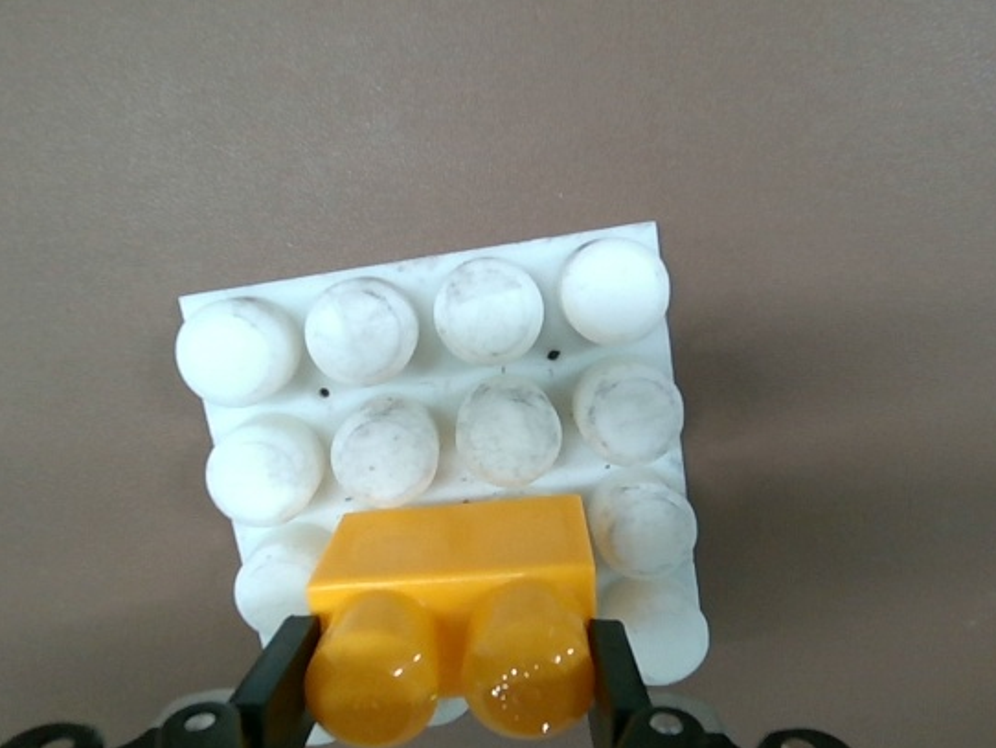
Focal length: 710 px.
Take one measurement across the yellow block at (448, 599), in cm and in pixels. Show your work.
Physical size ≈ 4.5 cm
Edge pixels: (443, 506), (454, 695)
Size in the image = √((454 − 443)² + (695 − 506)²) = 189 px
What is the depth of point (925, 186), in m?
0.195
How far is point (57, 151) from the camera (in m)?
0.185
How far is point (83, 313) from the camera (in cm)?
19.3
